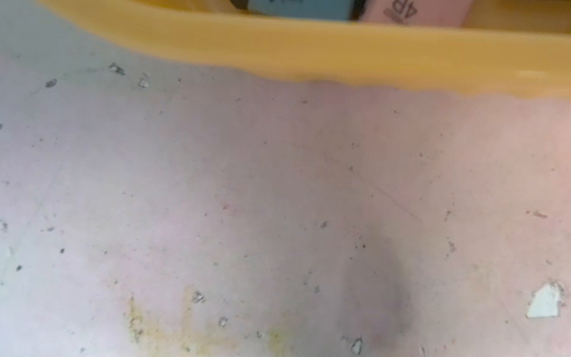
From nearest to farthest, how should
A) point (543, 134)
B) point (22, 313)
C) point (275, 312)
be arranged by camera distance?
point (543, 134)
point (275, 312)
point (22, 313)

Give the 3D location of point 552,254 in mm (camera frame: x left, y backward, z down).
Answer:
(-79, -105, 21)

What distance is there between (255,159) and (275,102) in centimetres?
1.7

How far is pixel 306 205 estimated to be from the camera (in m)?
0.12

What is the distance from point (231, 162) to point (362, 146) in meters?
0.04

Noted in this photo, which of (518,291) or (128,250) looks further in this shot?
(128,250)

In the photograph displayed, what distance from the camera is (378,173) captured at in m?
0.12

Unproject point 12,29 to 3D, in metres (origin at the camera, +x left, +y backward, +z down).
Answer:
(0.080, -0.144, -0.042)

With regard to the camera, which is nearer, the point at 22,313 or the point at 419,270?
the point at 419,270

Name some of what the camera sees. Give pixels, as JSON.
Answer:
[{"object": "storage box", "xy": [428, 59]}]

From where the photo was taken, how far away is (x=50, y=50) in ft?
0.46

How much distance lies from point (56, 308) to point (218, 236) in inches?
2.25

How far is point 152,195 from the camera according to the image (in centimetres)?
13.5

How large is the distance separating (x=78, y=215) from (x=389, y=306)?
0.10 m

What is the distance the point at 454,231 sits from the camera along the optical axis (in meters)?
0.11

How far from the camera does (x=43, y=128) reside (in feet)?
0.47

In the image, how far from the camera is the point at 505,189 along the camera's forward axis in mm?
108

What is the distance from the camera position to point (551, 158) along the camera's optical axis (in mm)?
105
